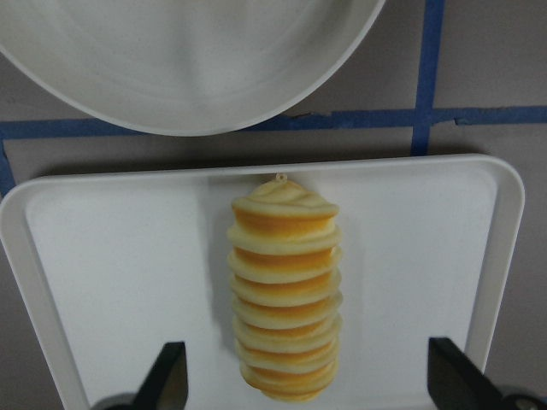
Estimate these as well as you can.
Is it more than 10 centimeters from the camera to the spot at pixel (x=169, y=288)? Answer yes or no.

yes

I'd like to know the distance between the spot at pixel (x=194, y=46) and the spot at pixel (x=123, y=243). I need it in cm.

roughly 12.6 centimeters

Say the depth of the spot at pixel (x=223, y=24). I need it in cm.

roughly 19.6 centimeters

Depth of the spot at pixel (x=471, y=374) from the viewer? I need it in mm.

roughly 117 millimeters

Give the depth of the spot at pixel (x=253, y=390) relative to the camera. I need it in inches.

roughly 11.9 inches

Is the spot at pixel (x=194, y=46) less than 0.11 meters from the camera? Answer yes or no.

no

